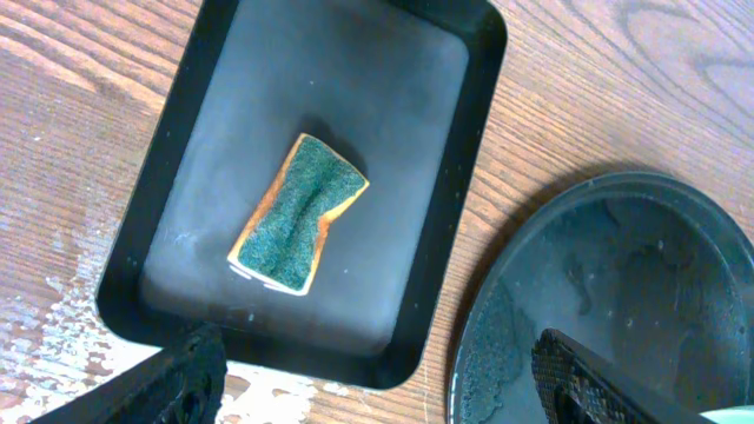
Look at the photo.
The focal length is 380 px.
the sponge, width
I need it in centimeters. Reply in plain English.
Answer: My estimate is 4.5 cm.
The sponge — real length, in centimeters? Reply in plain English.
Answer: Probably 9.1 cm.
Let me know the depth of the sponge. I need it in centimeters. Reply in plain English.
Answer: Looks like 23.8 cm.
